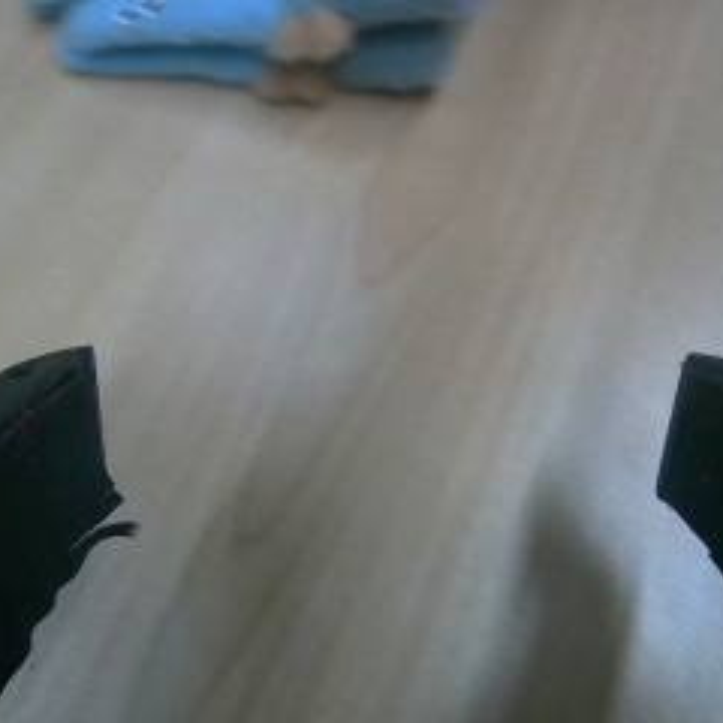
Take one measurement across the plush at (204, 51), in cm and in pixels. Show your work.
Actual size: about 10.3 cm
Endpoints: (55, 51), (450, 51)
Size in the image = 450 - 55 = 395 px
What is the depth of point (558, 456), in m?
0.120
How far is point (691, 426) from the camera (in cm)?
8.4
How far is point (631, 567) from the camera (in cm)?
11.0
